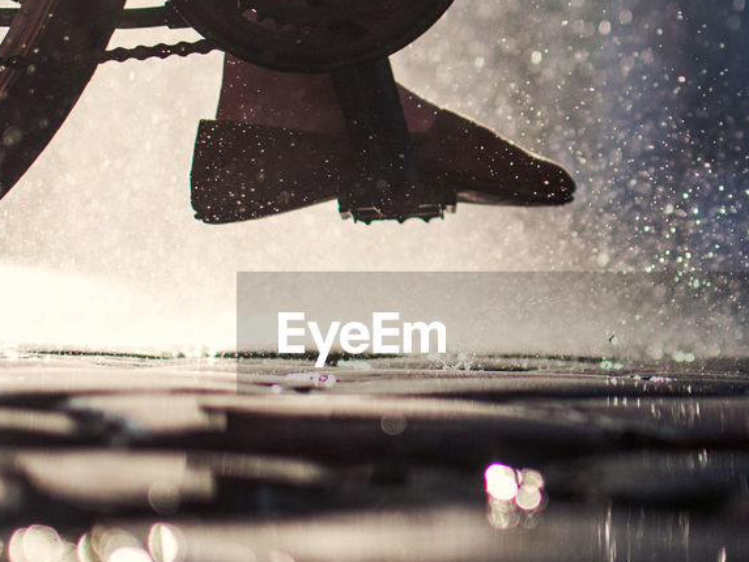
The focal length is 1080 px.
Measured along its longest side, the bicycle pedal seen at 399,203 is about 88 millimetres.
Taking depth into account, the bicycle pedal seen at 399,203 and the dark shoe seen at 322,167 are 67 millimetres apart.
